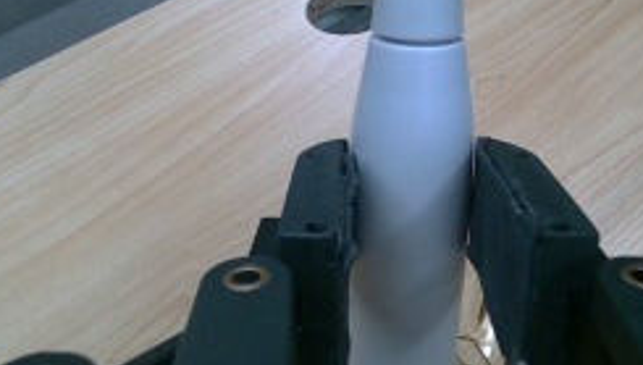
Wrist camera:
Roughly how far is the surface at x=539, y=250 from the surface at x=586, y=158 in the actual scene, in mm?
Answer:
192 mm
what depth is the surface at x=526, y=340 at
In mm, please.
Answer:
78 mm
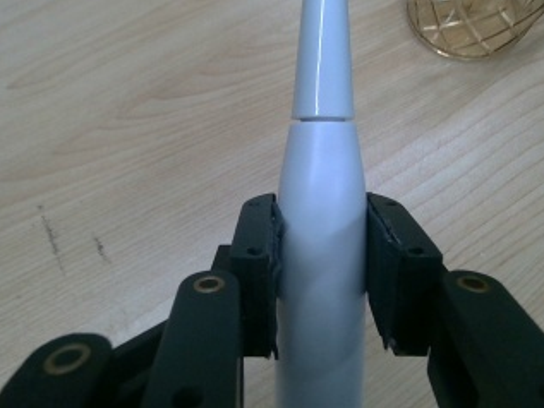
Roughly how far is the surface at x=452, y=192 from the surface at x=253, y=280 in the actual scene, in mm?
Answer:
151 mm
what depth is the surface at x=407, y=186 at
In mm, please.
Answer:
192 mm
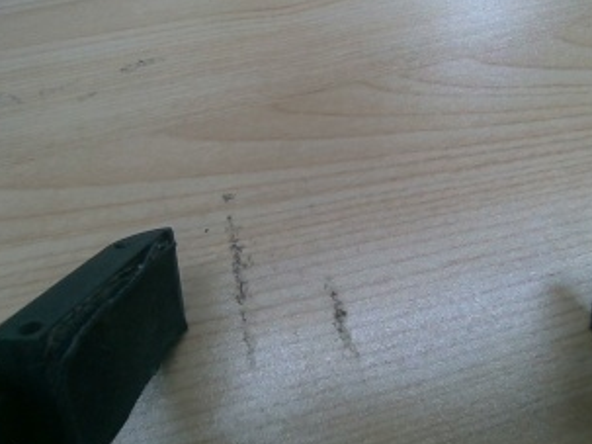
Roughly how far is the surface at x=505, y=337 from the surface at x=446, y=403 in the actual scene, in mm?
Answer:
20 mm
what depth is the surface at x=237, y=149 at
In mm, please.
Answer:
119 mm
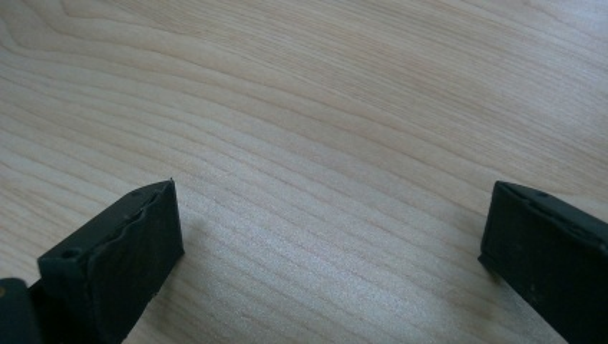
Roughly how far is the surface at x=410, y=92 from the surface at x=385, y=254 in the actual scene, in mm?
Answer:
66 mm
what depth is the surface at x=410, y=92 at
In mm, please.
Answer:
123 mm
